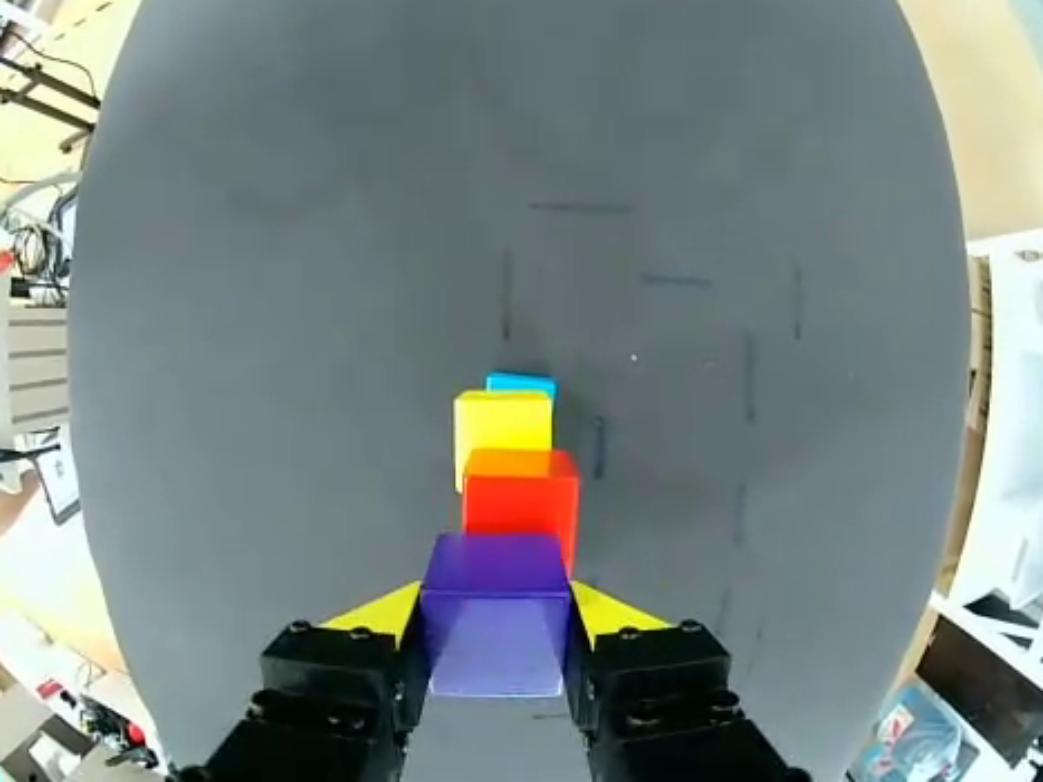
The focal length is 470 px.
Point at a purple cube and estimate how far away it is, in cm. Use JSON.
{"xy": [494, 602], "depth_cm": 8.9}
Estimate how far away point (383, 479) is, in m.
0.240
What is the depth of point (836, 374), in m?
0.227
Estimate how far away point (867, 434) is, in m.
0.231
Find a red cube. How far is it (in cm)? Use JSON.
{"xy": [521, 490], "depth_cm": 11.6}
